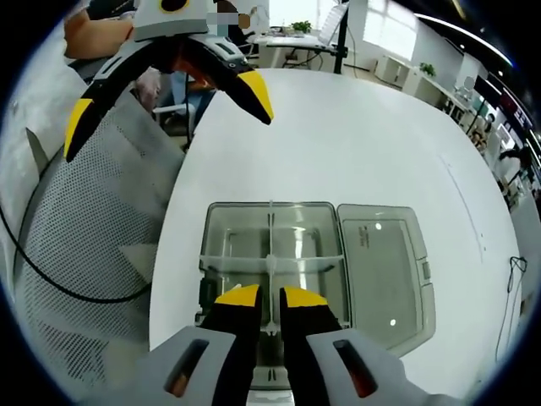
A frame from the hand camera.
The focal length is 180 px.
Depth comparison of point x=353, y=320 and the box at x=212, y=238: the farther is the box at x=212, y=238.
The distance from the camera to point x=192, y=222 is 19.6 centimeters.
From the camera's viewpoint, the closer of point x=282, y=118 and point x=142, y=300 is point x=142, y=300.
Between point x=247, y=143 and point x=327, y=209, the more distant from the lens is point x=247, y=143.
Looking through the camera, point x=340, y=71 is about 64.0 centimeters away.
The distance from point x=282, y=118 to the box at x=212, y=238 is 26.0 centimeters.
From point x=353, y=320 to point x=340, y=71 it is 95.9 centimeters.
